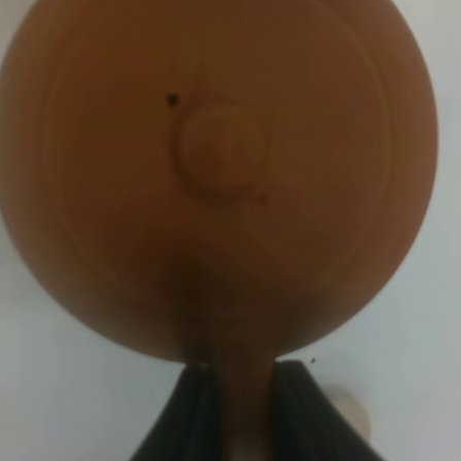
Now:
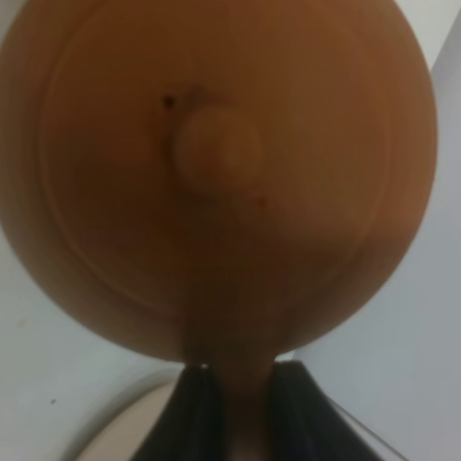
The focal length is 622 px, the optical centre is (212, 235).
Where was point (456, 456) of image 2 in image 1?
out of view
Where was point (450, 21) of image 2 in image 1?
out of view
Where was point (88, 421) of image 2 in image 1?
hidden
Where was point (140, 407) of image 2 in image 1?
hidden
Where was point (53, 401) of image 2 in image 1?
hidden
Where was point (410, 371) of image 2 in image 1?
out of view
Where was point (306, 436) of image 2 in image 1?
on the gripper
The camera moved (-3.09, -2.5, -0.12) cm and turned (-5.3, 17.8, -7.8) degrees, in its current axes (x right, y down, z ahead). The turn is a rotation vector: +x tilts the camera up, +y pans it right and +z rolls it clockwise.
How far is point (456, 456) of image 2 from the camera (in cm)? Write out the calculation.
Match in image 1: out of view, so can't triangulate
Depth by eye: about 52.4 cm
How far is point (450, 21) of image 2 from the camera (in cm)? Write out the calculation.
Match in image 1: out of view, so can't triangulate
Depth by eye: about 43.3 cm
